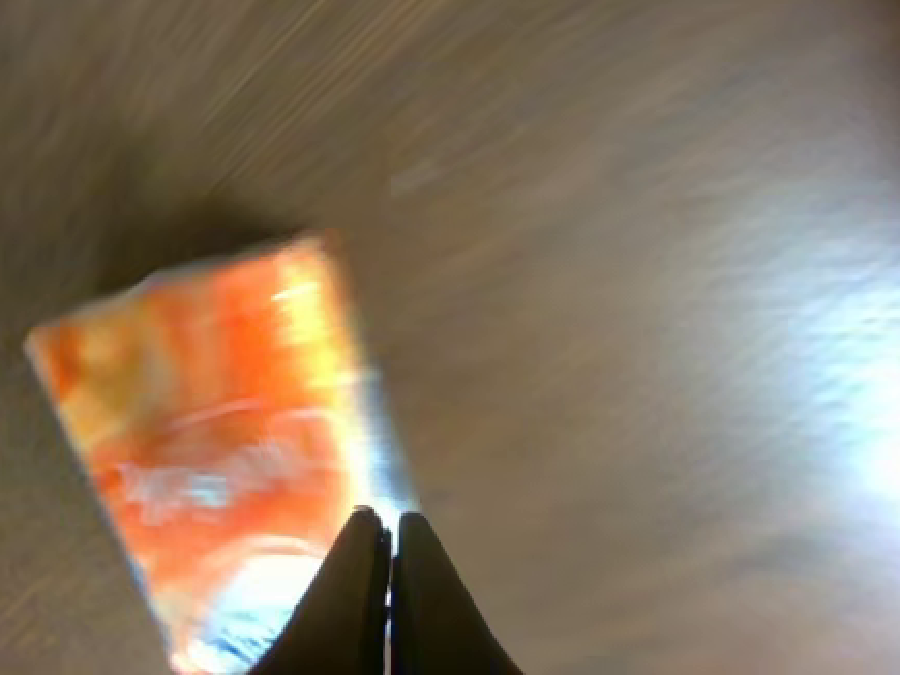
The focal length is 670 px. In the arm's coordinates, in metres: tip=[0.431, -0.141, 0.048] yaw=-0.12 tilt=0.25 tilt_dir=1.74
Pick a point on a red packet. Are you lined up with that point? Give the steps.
Red packet: pixel (282, 456)
Where the gripper would land: (402, 417)
Offset right in the picture ≈ -0.023 m
Offset up in the picture ≈ -0.002 m
Picture right, in the arm's axes = (cos(yaw), sin(yaw)) = (cos(-0.12), sin(-0.12)) = (0.993, -0.120)
Picture up, in the arm's axes = (-sin(yaw), cos(yaw)) = (0.120, 0.993)
Move = offset right · picture right + offset up · picture up = -0.023 · (0.993, -0.120) + (-0.002) · (0.120, 0.993) = (-0.023, 0.001) m
Target = tip + move = (0.431, -0.141) + (-0.023, 0.001) = (0.408, -0.140) m
Distance to move = √((-0.023)² + 0.001²) = 0.023 m
Lined up (within 0.02 m)? 0.023 ≥ 0.02, so no
